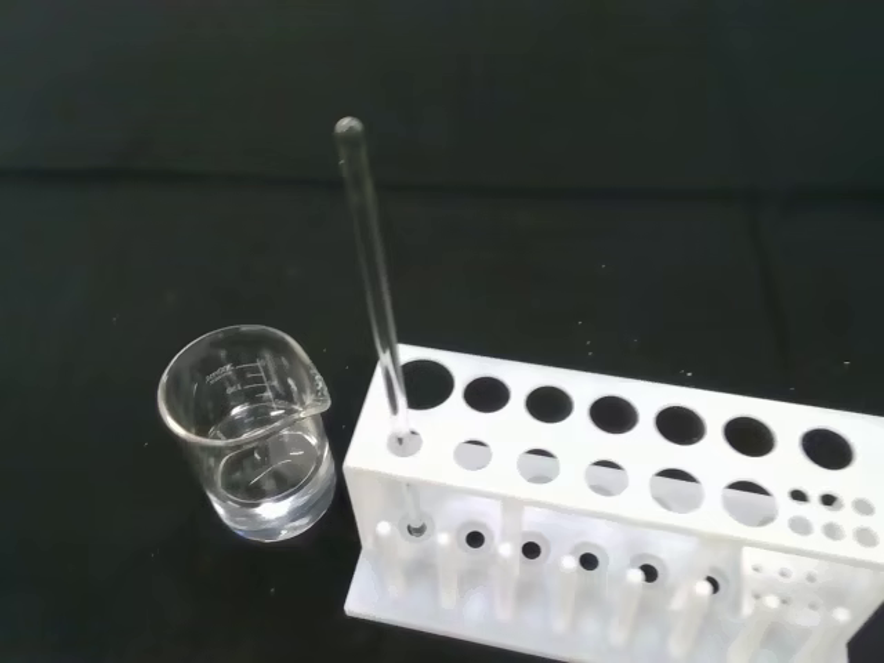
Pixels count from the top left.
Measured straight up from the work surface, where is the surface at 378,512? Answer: 40 millimeters.
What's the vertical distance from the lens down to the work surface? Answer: 401 millimeters.
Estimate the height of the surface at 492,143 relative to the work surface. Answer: 0 millimeters.
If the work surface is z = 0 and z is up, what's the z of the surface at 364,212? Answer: 218 millimeters.
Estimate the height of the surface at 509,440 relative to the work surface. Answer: 89 millimeters.
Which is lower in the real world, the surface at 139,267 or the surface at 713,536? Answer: The surface at 139,267.
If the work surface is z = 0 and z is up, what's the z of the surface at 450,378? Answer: 81 millimeters.
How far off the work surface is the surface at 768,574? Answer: 23 millimeters.
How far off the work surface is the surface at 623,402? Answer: 79 millimeters.
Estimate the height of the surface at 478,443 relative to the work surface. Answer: 83 millimeters.
